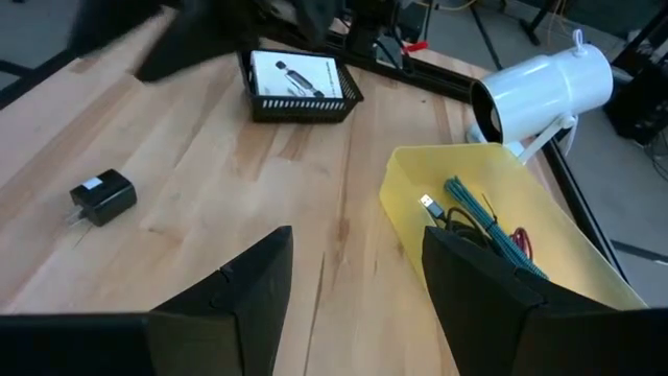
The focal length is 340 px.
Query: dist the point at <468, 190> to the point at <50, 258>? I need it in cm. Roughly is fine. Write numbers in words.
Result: forty-seven centimetres
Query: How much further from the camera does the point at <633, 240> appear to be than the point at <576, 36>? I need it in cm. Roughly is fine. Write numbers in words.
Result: one hundred forty-seven centimetres
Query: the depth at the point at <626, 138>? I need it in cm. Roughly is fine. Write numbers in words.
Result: two hundred seventy-nine centimetres
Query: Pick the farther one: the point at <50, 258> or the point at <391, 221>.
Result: the point at <391, 221>
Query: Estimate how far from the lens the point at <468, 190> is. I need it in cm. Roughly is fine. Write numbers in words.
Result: forty-seven centimetres
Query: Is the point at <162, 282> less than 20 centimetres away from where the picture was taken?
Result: nope
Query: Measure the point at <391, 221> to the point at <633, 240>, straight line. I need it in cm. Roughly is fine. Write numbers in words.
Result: two hundred twenty-six centimetres
